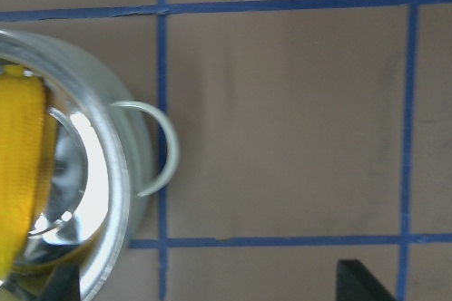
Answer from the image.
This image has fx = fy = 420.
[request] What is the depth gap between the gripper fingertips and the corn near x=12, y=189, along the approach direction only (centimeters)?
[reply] 18.4 centimeters along the approach axis.
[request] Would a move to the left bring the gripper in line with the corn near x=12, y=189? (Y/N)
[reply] Y
